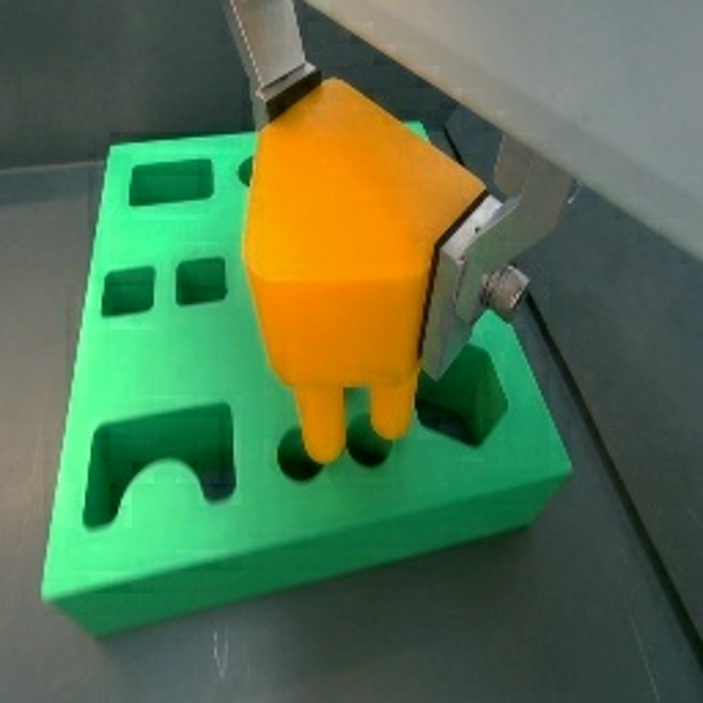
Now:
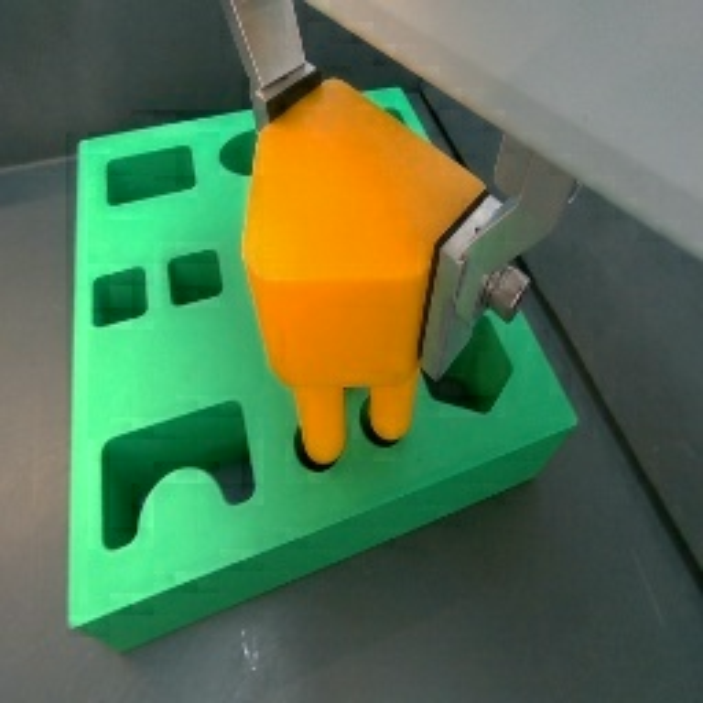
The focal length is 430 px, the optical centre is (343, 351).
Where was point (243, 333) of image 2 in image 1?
[241, 339]
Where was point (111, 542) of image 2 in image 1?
[91, 522]
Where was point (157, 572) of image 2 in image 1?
[133, 558]
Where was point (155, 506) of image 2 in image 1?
[135, 492]
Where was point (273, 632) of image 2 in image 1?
[246, 641]
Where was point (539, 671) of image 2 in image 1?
out of view
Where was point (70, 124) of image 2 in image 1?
[105, 131]
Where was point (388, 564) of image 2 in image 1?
[369, 589]
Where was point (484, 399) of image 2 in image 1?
[481, 435]
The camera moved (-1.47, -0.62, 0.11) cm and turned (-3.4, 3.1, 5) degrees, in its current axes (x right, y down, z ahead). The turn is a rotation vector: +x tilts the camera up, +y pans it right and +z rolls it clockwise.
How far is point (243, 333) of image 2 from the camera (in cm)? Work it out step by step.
Match in image 1: (241, 339)
Lens distortion: small
With the camera's turn undone = (241, 339) rotated by (3.4, -3.1, -5) degrees = (214, 323)
Parallax in x = 214 - 243 = -29 px
Pixels from centre = 214 - 343 = -129 px
Depth = (focal length * move right - pixels from centre * move ahead) / parallax = (430 * (-1.47) - (-129) * 0.11) / (-29) = (-632.1 - (-14.19)) / (-29) = -617.91 / (-29) = 21.3 cm
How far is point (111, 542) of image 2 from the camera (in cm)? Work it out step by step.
Match in image 1: (91, 522)
Lens distortion: small, but non-square pixels can throw off triangulation
Depth by eye ≈ 17.8 cm
